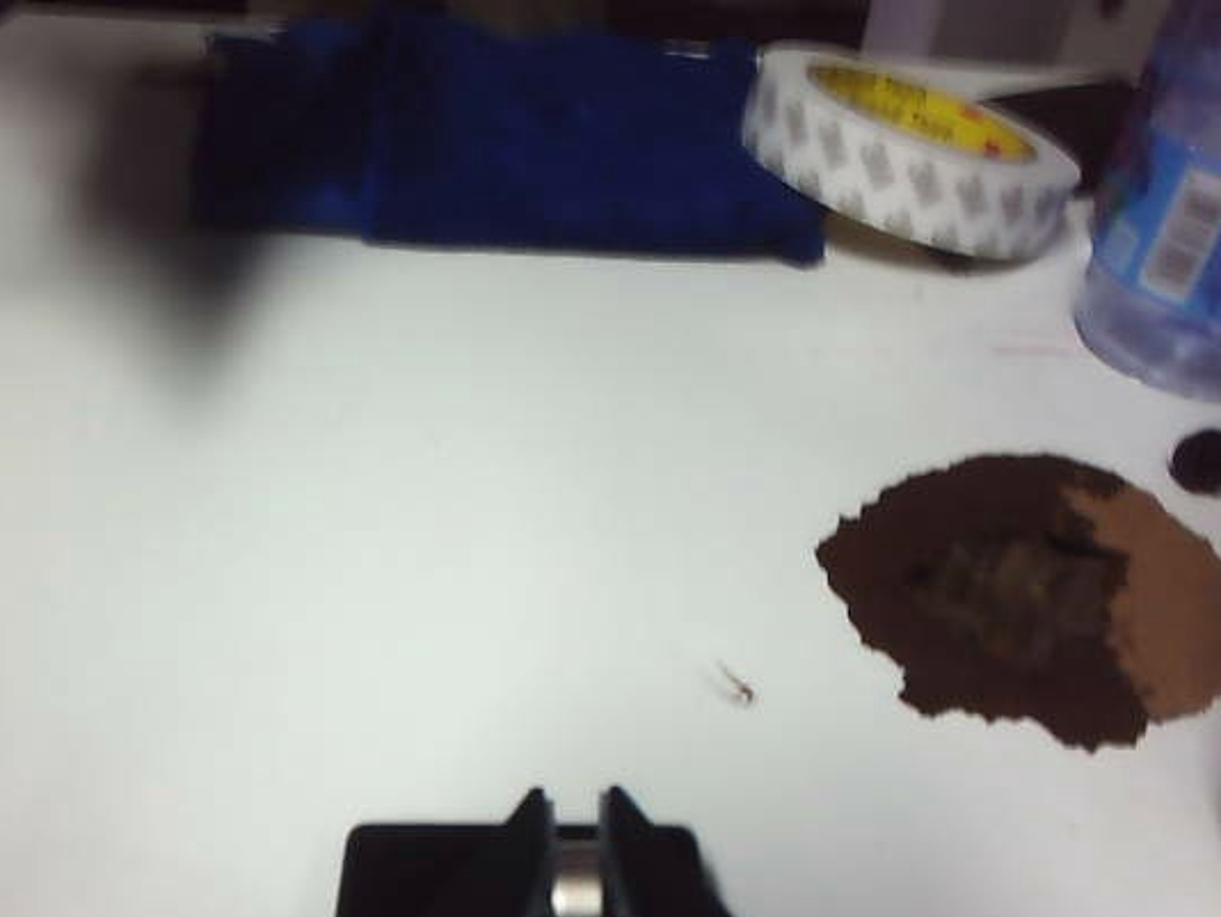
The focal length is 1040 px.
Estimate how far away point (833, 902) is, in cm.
16.8
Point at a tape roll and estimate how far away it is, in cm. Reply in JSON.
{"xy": [897, 154], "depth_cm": 31.8}
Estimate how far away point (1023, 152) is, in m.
0.36
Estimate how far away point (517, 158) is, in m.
0.32
